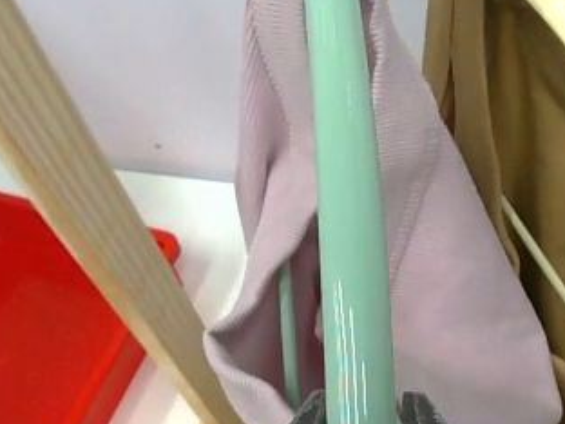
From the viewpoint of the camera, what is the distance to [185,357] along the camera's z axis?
0.526 metres

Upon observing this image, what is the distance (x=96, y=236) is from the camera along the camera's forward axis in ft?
1.331

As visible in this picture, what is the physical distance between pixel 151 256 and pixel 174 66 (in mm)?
358

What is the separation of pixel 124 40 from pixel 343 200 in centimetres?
68.2

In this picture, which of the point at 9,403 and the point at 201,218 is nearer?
the point at 9,403

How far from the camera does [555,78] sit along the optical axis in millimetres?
281

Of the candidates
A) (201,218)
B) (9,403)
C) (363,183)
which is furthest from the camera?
(201,218)

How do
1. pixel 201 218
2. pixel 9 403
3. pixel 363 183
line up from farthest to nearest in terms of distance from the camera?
pixel 201 218
pixel 9 403
pixel 363 183

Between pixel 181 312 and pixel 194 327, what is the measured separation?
2.9cm

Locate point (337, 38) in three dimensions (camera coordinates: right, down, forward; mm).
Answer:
(11, -34, 146)

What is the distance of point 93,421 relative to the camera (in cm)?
66.5

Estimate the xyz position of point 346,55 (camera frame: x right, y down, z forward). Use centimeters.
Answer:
(1.3, -3.1, 14.4)

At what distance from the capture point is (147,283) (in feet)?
1.524

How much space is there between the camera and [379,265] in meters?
0.126

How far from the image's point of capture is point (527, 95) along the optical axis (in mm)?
294

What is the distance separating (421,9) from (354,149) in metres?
0.528

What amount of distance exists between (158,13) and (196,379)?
0.366 metres

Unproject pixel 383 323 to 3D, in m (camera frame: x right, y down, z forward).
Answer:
(0.018, 0.019, 0.122)

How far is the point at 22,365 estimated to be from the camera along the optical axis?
2.557 ft

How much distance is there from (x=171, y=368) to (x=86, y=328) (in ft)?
0.997

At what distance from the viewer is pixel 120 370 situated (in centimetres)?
69.9
